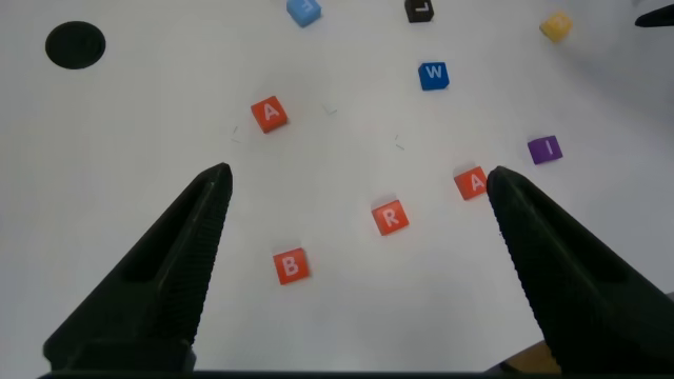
> Suppose someone mistakenly exchanged the positions of the yellow tile at [555, 27] and the block at [268, 110]. Would the yellow tile at [555, 27] end up on the right or left of the block at [268, 110] from this camera's view?
left
> If this image were a map with north pointing down, which of the yellow tile at [555, 27] or the block at [268, 110] would lie further north?
the block
> If a scanner swept across the photo starting from its right edge, which would it reach first, the yellow tile at [555, 27] or the block at [268, 110]?
the yellow tile
> If the robot must leave behind whichever item appears nearer the bottom of the photo, which of the block at [268, 110] or the yellow tile at [555, 27] does it take?
the yellow tile
